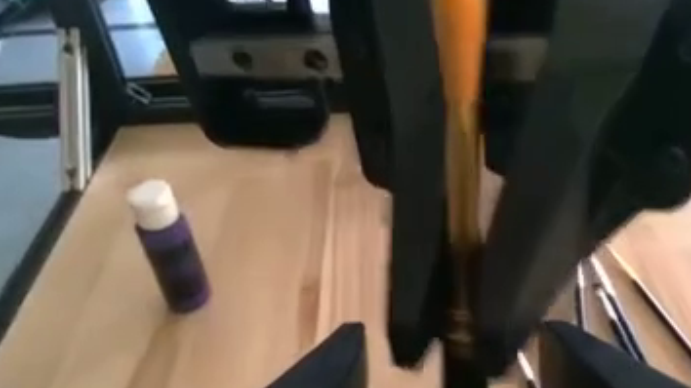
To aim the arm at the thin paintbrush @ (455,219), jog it 3 millimetres left and 24 millimetres up.
